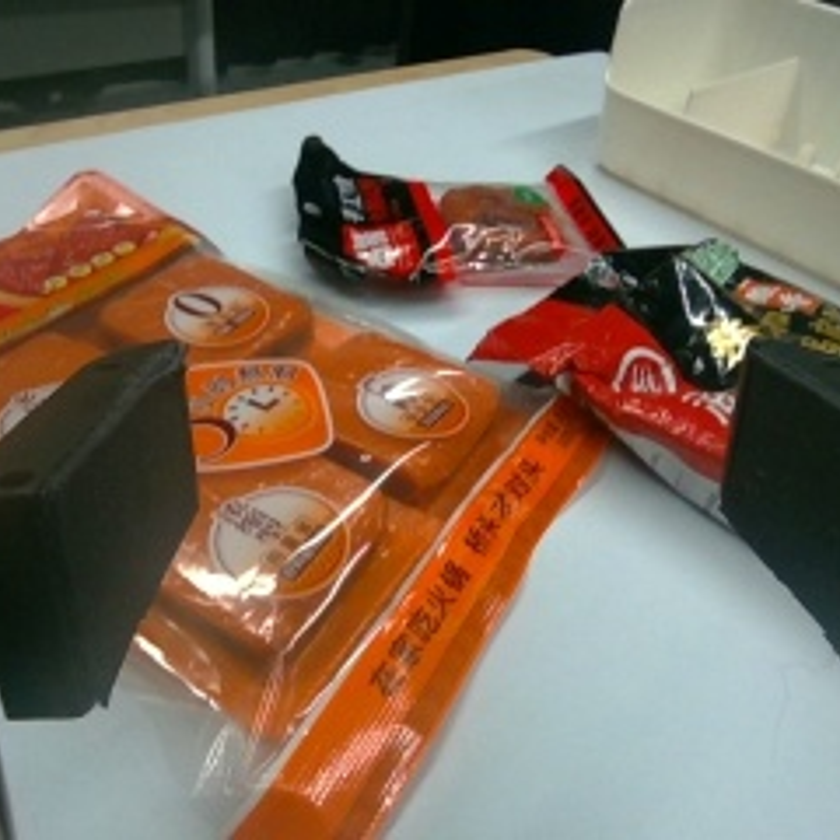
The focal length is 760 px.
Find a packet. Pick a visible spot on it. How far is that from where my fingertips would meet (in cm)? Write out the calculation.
Where the fingertips would meet: pixel (449, 387), depth ≈ 10.8 cm
Packet: pixel (393, 232), depth ≈ 34.5 cm
Forward = object depth - fingertip depth = 34.5 - 10.8 = 23.7 cm
Right of the fingertips ≈ -1.5 cm
Down from the fingertips ≈ -8.1 cm
Distance = sqrt(forward^2 + right^2 + down^2) = sqrt(23.7^2 + (-1.5)^2 + (-8.1)^2) = 25.1 cm
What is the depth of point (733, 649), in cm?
21.3
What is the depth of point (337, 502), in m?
0.206
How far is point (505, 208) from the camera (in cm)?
35.8
